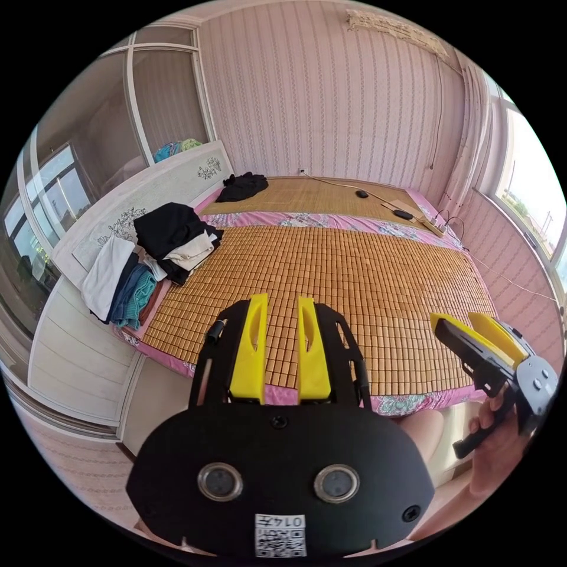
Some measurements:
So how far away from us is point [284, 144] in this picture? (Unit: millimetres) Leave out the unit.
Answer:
1498
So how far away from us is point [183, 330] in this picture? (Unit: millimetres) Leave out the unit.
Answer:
636
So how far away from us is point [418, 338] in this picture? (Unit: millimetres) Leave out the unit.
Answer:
519
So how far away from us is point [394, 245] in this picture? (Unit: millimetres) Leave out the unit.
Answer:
855
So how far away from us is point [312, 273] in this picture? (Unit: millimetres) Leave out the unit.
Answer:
775
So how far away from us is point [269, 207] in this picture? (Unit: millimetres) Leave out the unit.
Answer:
1260
